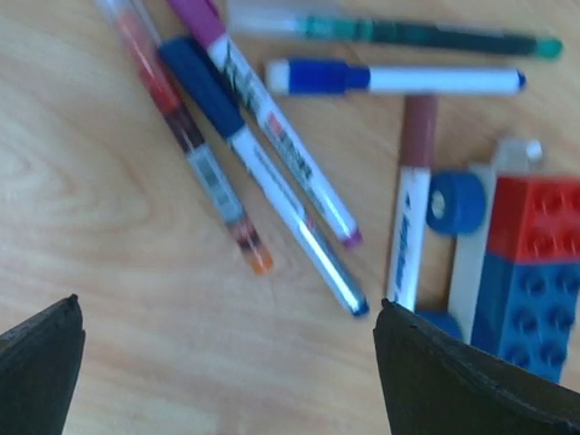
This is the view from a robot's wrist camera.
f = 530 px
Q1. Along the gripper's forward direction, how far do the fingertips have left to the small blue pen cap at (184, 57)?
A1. In the pointing direction, the distance still to close between the jaws and the small blue pen cap at (184, 57) is 91 millimetres.

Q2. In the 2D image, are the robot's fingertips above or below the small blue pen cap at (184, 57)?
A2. In the 2D image, the robot's fingertips are below the small blue pen cap at (184, 57).

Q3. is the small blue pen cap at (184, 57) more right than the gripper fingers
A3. no

